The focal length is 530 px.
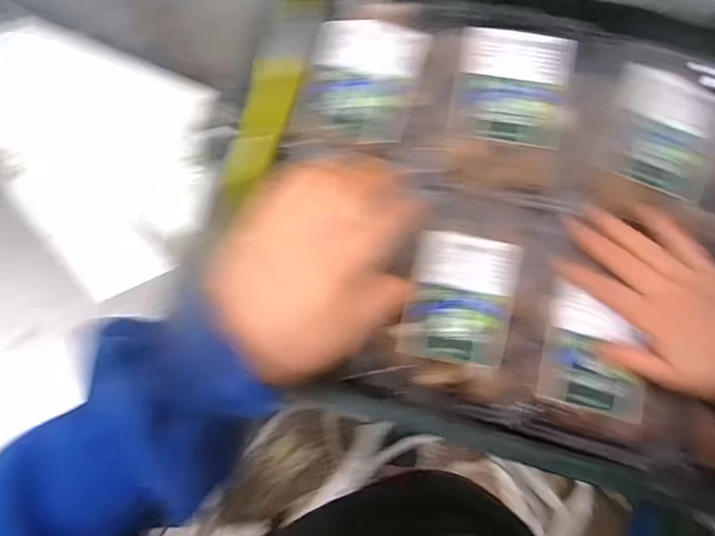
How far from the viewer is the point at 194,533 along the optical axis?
4.318ft

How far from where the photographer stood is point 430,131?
436mm

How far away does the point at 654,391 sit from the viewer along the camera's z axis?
40.5 cm

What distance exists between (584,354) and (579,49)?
25.7 cm

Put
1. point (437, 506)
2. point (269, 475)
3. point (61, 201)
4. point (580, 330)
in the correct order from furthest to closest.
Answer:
point (269, 475)
point (437, 506)
point (61, 201)
point (580, 330)

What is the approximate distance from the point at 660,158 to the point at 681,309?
0.124 meters

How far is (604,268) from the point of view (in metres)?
0.415

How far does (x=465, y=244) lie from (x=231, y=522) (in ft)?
4.030

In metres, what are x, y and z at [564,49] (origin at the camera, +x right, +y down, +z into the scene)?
(0.174, -0.184, 0.436)

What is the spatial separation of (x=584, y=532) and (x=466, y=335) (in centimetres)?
118.1

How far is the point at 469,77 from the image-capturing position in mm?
441

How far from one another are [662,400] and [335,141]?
333 mm

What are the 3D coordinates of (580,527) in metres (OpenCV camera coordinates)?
(0.559, 0.651, 1.298)

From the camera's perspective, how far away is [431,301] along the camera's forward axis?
0.418 m

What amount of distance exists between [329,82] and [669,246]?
0.300 metres

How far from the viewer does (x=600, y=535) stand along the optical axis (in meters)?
1.294

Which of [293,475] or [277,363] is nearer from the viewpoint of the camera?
[277,363]

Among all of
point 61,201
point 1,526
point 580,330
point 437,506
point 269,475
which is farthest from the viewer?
point 269,475

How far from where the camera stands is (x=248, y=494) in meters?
1.391

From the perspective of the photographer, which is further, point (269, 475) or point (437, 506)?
point (269, 475)

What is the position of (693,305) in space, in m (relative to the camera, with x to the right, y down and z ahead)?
(0.252, 0.028, 0.383)

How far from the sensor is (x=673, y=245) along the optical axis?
393 mm

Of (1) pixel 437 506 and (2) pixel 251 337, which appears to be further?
(1) pixel 437 506
